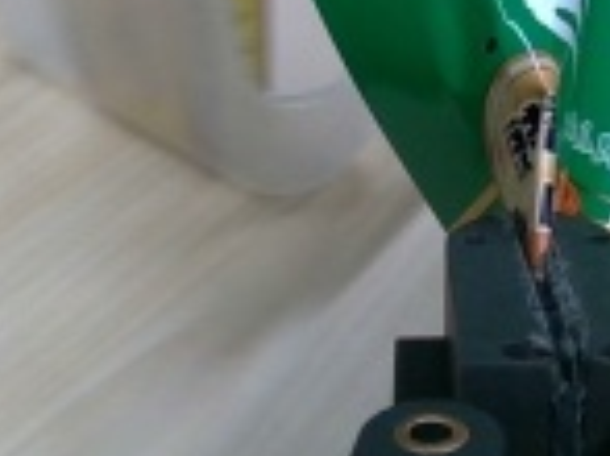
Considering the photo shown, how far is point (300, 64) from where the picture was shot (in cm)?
27.8

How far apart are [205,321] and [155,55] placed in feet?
0.238

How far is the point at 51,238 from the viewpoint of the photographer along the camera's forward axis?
0.274 meters

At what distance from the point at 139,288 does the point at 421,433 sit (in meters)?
0.199

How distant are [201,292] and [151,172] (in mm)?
48

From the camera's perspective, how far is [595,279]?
0.089 metres

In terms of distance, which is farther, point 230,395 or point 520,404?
point 230,395

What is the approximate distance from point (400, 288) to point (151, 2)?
102 mm

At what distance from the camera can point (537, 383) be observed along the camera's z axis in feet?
0.251

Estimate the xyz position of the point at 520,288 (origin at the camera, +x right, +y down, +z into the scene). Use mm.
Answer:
(22, 6, 89)

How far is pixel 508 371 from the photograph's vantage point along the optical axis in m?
0.077

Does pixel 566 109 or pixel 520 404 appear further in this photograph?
pixel 566 109

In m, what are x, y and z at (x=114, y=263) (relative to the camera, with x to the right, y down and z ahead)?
(-0.053, 0.010, 0.268)

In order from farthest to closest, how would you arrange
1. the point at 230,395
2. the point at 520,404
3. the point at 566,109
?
the point at 230,395
the point at 566,109
the point at 520,404

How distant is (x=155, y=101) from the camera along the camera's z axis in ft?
0.884

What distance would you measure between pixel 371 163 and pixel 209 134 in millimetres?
56

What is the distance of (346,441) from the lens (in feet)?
0.763

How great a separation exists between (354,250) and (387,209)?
0.062 ft

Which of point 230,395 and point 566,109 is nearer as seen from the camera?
point 566,109

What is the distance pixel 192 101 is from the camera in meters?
0.254

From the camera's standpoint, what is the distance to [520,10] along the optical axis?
111 mm

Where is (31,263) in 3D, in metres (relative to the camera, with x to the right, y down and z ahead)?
(-0.075, 0.010, 0.269)

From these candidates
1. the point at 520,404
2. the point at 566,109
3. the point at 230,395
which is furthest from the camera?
the point at 230,395
